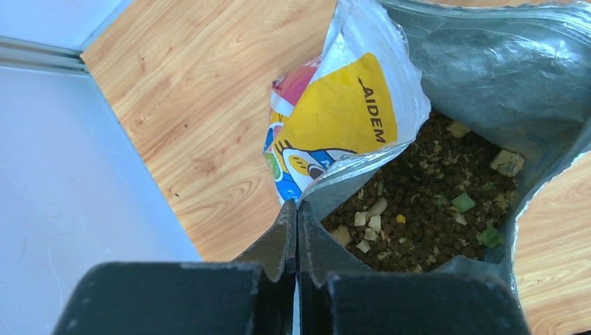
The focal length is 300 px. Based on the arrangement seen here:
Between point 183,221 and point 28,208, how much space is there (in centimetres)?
20.3

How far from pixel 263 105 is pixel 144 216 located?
0.280m

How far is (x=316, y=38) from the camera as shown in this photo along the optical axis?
0.394 metres

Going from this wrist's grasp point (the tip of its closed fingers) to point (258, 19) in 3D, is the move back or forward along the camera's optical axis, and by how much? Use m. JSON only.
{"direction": "forward", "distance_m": 0.260}

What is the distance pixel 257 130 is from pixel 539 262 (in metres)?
0.409

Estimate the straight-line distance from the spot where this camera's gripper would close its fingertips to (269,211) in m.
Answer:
0.322

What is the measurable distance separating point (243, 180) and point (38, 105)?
32.8 cm

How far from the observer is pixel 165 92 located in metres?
0.473

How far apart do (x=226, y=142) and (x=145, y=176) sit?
7.01 inches

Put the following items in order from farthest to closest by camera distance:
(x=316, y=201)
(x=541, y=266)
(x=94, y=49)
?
(x=94, y=49), (x=541, y=266), (x=316, y=201)

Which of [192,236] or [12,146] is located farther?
[192,236]

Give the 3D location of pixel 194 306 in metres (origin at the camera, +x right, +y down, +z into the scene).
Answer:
(-0.011, 0.014, 0.031)

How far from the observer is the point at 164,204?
0.524m

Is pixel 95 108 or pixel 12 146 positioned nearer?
pixel 12 146

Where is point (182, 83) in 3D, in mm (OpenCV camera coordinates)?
(-181, -134, 461)

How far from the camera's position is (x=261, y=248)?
0.286ft

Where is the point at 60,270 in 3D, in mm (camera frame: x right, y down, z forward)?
(-299, 124, 369)

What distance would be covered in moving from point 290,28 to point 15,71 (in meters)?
0.417

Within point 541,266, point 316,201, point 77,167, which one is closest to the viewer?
point 316,201

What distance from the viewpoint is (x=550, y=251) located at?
0.368 m

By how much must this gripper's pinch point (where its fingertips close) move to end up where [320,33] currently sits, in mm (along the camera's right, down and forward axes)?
(27, -196, 242)

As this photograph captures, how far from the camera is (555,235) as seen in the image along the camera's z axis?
1.190ft

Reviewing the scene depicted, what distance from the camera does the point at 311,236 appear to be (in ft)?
0.319

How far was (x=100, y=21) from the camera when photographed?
0.480 metres

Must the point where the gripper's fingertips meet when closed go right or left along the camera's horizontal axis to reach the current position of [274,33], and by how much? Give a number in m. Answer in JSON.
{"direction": "left", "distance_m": 0.034}

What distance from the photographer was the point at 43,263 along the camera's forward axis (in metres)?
0.359
